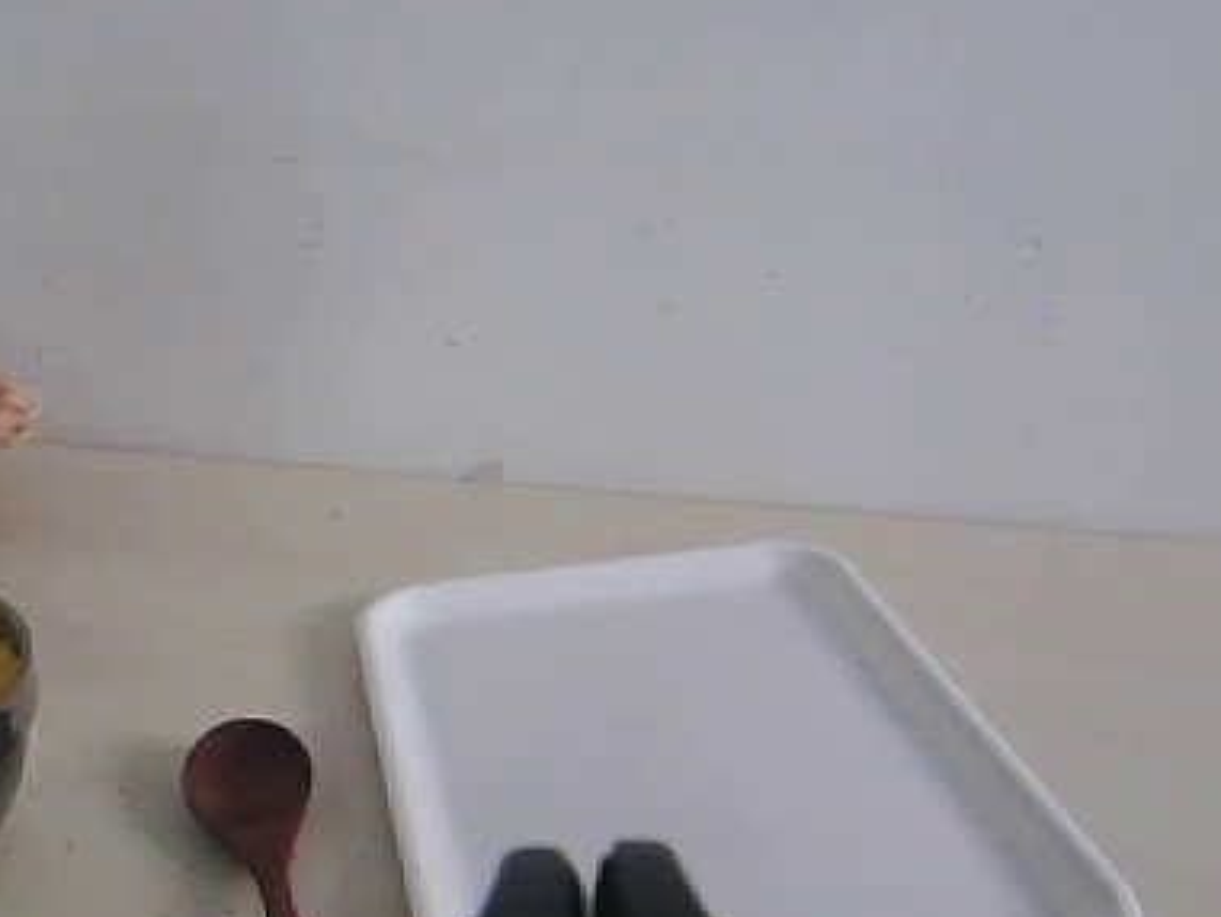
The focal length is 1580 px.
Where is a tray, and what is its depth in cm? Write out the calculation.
Position in the image: (729, 706)
Endpoints: (398, 834), (1015, 760)
Size in pixels = √((1015 − 398)² + (834 − 760)²) = 621 px
True size ≈ 20.1 cm
Depth = focal length × true size / size in pixels = 1580 × 20.1 / 621 = 51.1 cm
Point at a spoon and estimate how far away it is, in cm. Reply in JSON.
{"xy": [245, 777], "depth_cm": 50.1}
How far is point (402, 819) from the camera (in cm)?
49.2
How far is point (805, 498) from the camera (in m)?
0.71
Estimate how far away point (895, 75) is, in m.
0.61
